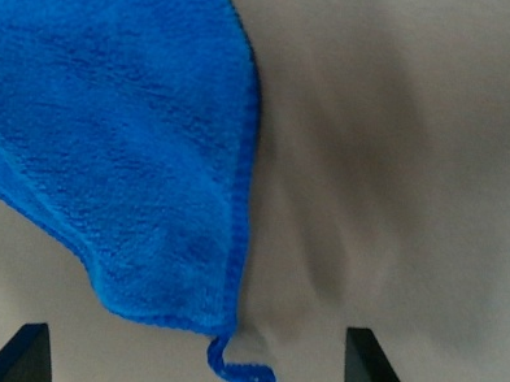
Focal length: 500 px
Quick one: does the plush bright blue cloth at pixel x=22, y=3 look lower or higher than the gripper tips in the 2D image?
higher
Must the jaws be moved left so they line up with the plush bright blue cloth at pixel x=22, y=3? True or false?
true
